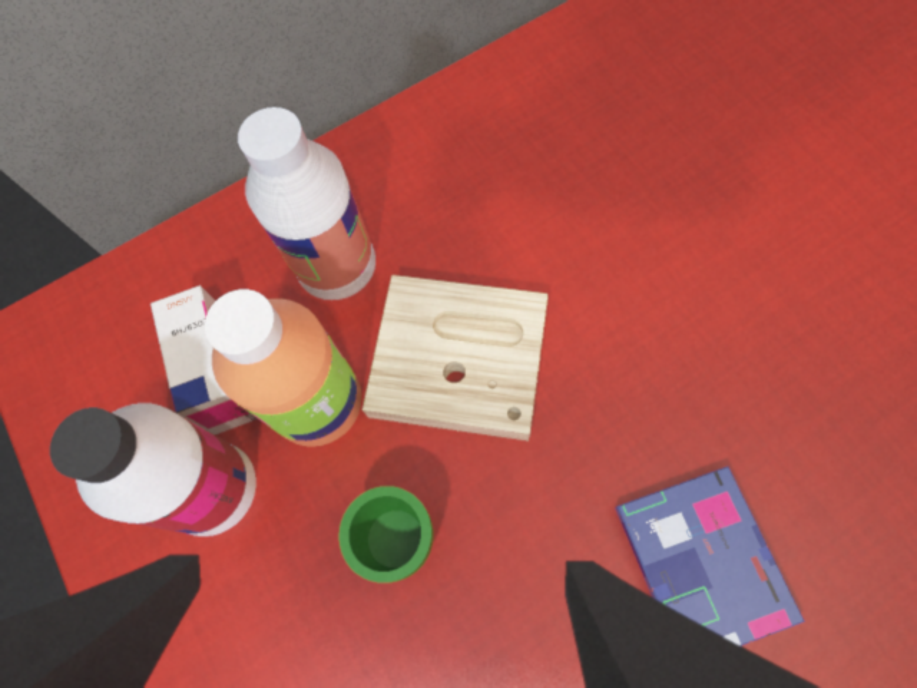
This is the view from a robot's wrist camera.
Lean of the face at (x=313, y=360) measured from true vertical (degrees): 31
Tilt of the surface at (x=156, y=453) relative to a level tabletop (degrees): 60
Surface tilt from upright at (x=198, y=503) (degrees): 0
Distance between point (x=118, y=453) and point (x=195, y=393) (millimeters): 86
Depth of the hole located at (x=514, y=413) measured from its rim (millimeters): 10
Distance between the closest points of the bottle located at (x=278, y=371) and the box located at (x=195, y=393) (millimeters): 6
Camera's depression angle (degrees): 69
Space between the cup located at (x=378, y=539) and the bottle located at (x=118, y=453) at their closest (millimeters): 65
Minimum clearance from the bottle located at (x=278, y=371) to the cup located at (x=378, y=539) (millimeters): 46
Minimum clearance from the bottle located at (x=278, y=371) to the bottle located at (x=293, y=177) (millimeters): 39
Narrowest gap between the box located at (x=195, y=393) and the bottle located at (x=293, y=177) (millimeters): 48
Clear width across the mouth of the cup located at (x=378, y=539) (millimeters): 37
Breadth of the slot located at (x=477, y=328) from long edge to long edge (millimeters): 18
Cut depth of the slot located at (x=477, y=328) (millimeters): 7
